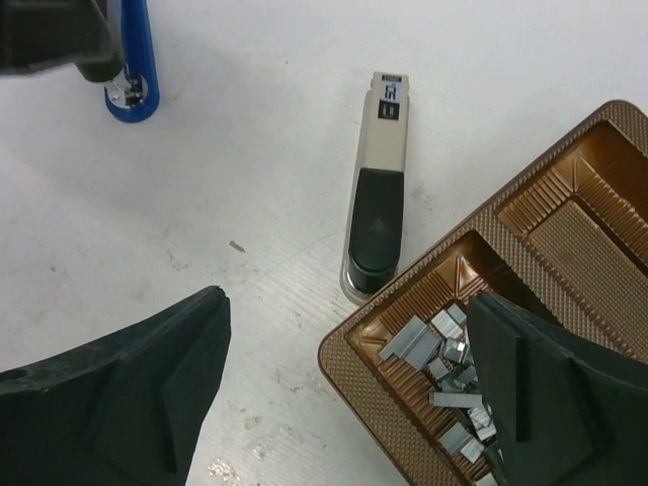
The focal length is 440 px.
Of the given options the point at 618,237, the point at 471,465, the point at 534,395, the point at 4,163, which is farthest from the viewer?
the point at 4,163

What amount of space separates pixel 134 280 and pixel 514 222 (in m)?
0.256

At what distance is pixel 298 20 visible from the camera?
1.112ft

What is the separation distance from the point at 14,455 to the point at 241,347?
23.2 cm

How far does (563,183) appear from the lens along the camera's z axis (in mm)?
286

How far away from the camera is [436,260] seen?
0.251 meters

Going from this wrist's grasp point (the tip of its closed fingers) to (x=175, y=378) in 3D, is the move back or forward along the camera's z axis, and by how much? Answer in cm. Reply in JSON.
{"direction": "back", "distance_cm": 4.2}

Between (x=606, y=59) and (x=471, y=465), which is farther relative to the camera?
(x=606, y=59)

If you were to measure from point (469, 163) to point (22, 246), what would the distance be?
1.029 ft

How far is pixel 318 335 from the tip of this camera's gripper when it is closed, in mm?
143

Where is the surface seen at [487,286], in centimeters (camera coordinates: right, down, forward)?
(10.5, 2.8, 27.5)

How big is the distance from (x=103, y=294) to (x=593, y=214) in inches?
13.08

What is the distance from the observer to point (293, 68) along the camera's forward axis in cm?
33.0

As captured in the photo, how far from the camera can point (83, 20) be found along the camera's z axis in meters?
0.200

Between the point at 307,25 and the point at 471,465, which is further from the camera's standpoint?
the point at 307,25

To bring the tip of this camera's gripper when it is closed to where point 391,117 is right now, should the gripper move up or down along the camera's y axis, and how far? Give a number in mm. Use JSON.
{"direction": "up", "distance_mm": 95}

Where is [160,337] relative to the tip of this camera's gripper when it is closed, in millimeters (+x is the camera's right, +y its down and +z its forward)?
(-44, 3, -50)

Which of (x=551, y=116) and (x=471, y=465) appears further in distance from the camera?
(x=551, y=116)

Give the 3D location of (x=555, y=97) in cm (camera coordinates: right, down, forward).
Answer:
(17.1, -10.8, 31.1)

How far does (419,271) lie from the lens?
24.2 cm

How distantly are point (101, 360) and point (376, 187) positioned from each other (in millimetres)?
181

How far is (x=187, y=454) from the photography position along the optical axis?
0.376 ft

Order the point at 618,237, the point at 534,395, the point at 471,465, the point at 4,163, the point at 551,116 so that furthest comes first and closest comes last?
the point at 4,163, the point at 551,116, the point at 618,237, the point at 471,465, the point at 534,395

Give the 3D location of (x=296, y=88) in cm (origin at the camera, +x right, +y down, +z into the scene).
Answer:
(-2.0, -11.4, 32.6)

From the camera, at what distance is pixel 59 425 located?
6.6cm

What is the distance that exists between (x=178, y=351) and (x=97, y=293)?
0.739 ft

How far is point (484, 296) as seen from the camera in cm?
13.1
